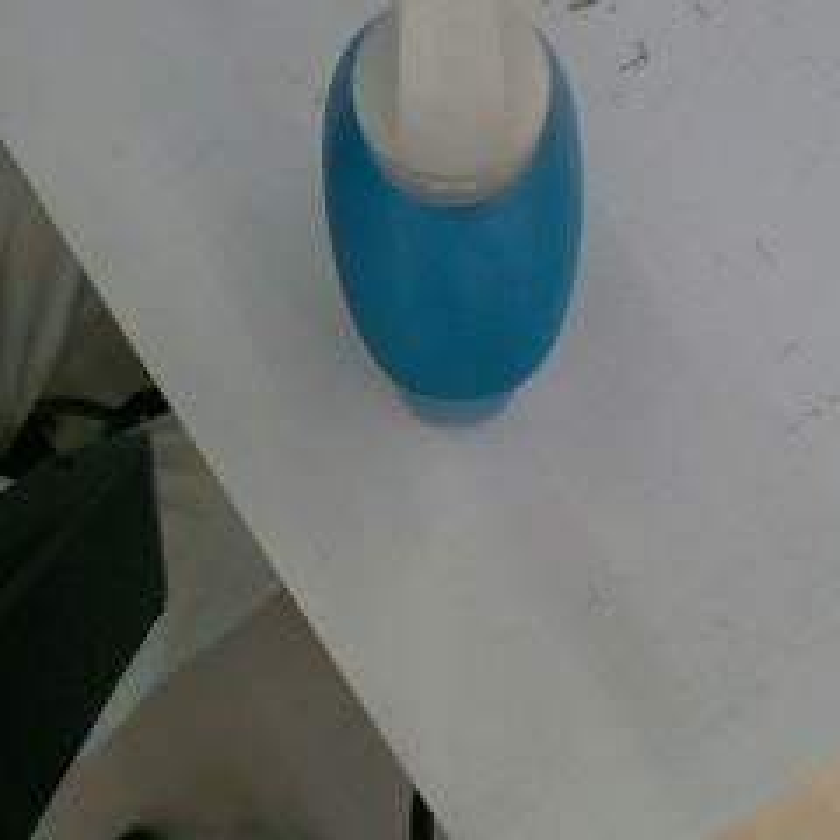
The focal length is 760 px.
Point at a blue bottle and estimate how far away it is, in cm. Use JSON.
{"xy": [453, 162], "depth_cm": 12.3}
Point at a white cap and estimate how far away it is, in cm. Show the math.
Pixel: (453, 82)
Endpoints: (355, 103), (547, 103)
Apparent span = 547 - 355 = 192 px
True span ≈ 3.1 cm
Depth = focal length * true span / apparent span = 760 * 3.1 / 192 = 12.3 cm
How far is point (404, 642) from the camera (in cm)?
30.8
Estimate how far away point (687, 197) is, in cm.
31.3
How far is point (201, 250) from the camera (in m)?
0.318
